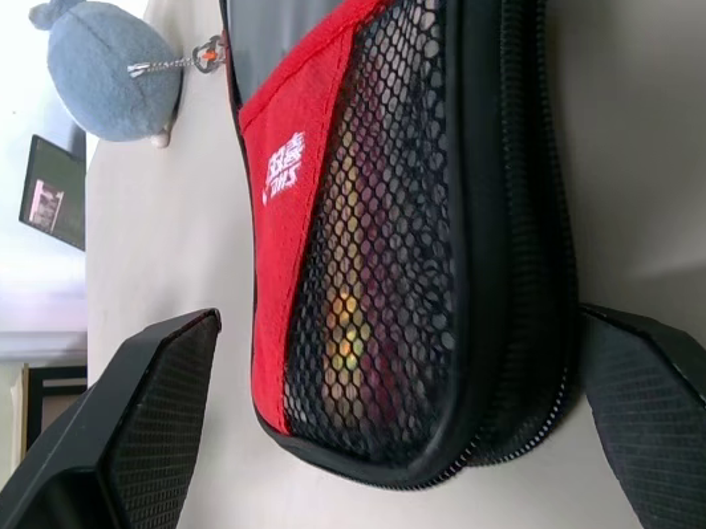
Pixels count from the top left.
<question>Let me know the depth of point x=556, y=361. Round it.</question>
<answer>4in</answer>
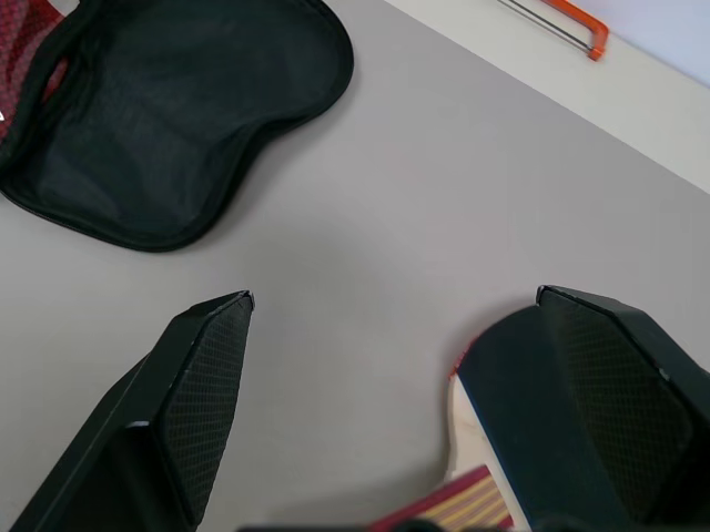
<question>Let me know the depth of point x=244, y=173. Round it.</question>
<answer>10in</answer>
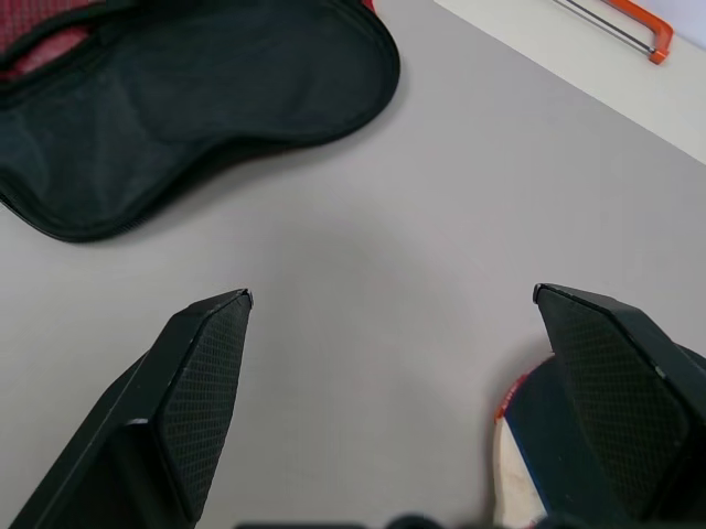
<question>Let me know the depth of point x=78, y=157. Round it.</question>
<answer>9in</answer>
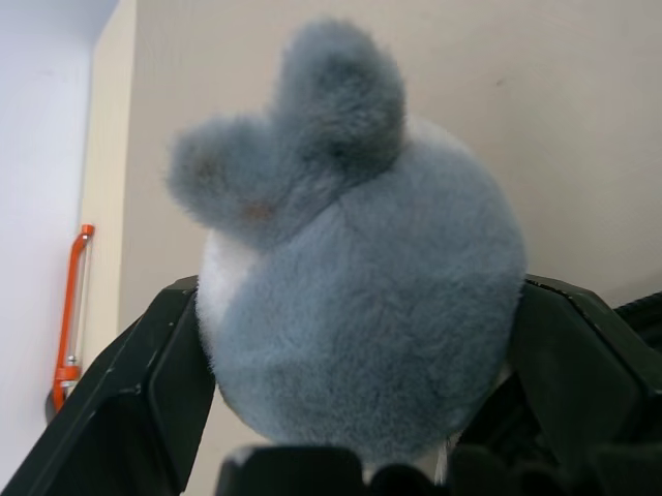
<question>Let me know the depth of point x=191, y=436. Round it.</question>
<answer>3in</answer>
